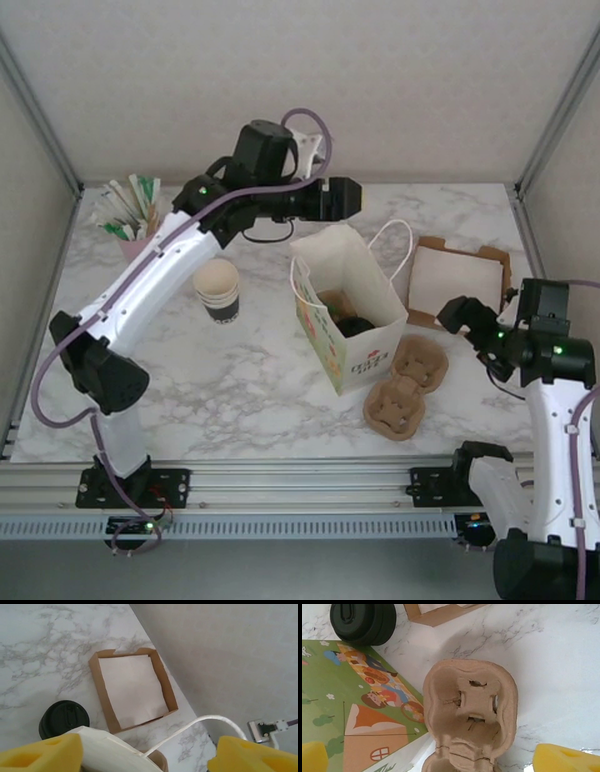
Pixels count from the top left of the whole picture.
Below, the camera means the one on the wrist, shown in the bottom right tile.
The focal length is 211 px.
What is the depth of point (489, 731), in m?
0.25
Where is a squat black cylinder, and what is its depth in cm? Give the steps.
Position in the image: (362, 615)
Edge pixels: (331, 606), (395, 627)
Size in the image = sqrt((395 - 331)^2 + (627 - 606)^2) = 67 px
Real size: about 10.3 cm
Depth = focal length * real size / size in the image = 211 * 10.3 / 67 = 32.4 cm
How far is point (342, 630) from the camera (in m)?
0.31
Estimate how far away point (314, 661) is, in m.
0.26
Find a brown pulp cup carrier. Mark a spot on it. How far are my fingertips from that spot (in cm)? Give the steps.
Where the fingertips would meet: at (430, 753), depth: about 9.3 cm
Brown pulp cup carrier: at (468, 707), depth: about 27.0 cm
Ahead = object depth - fingertip depth = 27.0 - 9.3 = 17.7 cm
Right of the fingertips: about 5.1 cm
Down from the fingertips: about 0.9 cm
Straight-line distance = sqrt(ahead^2 + right^2 + down^2) = sqrt(17.7^2 + 5.1^2 + 0.9^2) = 18.4 cm
